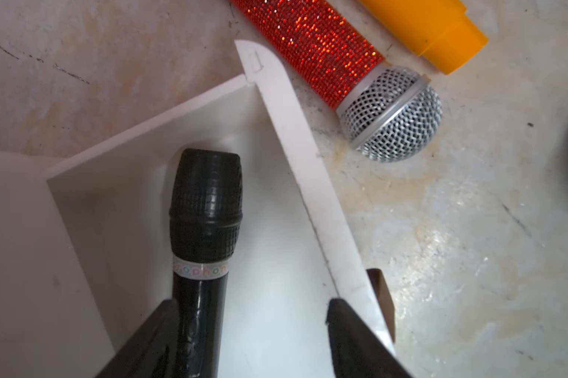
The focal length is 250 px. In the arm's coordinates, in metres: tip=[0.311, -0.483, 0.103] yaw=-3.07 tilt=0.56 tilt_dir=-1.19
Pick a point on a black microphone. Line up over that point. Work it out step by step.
Black microphone: pixel (205, 213)
Where the gripper would land: (273, 253)
Offset right in the picture ≈ -0.032 m
Offset up in the picture ≈ 0.031 m
Picture right, in the arm's axes = (cos(yaw), sin(yaw)) = (cos(-3.07), sin(-3.07)) = (-0.997, -0.072)
Picture up, in the arm's axes = (-sin(yaw), cos(yaw)) = (0.072, -0.997)
Move = offset right · picture right + offset up · picture up = -0.032 · (-0.997, -0.072) + 0.031 · (0.072, -0.997) = (0.034, -0.029) m
New position = tip + move = (0.311, -0.483) + (0.034, -0.029) = (0.345, -0.512) m
Distance to move = √(0.034² + (-0.029)²) = 0.045 m
Lined up before moving (within 0.02 m)? 0.045 ≥ 0.02, so no
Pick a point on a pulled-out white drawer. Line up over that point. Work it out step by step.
Pulled-out white drawer: pixel (296, 143)
Where the gripper would land: (273, 253)
Offset right in the picture ≈ 0.019 m
Offset up in the picture ≈ 0.063 m
Picture right, in the arm's axes = (cos(yaw), sin(yaw)) = (cos(-3.07), sin(-3.07)) = (-0.997, -0.072)
Picture up, in the arm's axes = (-sin(yaw), cos(yaw)) = (0.072, -0.997)
Move = offset right · picture right + offset up · picture up = 0.019 · (-0.997, -0.072) + 0.063 · (0.072, -0.997) = (-0.014, -0.064) m
New position = tip + move = (0.311, -0.483) + (-0.014, -0.064) = (0.297, -0.547) m
Distance to move = √((-0.014)² + (-0.064)²) = 0.066 m
Lined up before moving (within 0.02 m)? 0.066 ≥ 0.02, so no
